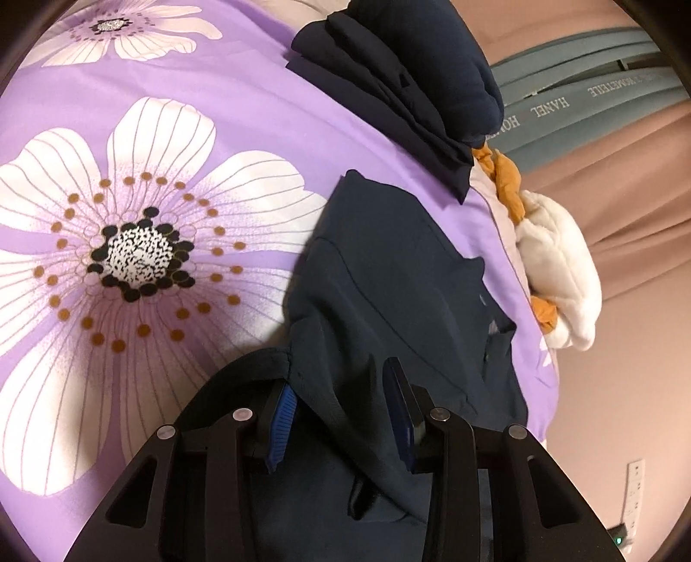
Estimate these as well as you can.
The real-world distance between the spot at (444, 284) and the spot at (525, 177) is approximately 97.4 centimetres.
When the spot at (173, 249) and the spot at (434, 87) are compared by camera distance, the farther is the spot at (434, 87).
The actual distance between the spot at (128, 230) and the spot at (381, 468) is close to 17.1 centimetres.
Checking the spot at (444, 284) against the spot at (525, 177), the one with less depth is the spot at (444, 284).
